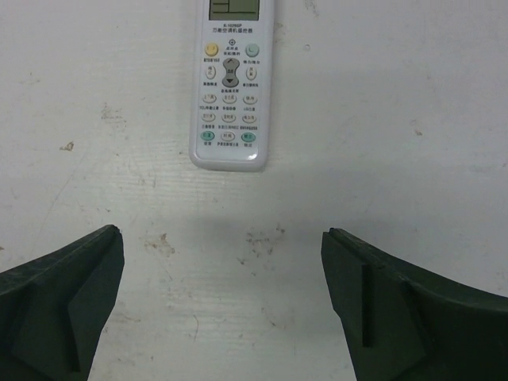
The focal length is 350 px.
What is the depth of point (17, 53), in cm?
24.5
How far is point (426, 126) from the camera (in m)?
0.223
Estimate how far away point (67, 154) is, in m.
0.243
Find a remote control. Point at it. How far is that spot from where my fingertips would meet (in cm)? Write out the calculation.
Where the fingertips would meet: pixel (222, 232), depth ≈ 14.9 cm
Remote control: pixel (235, 21), depth ≈ 21.1 cm
Forward = object depth - fingertip depth = 21.1 - 14.9 = 6.2 cm
Right of the fingertips ≈ 0.7 cm
Down from the fingertips ≈ -12.2 cm
Total distance = √(forward² + right² + down²) = √(6.2² + 0.7² + (-12.2)²) = 13.7 cm
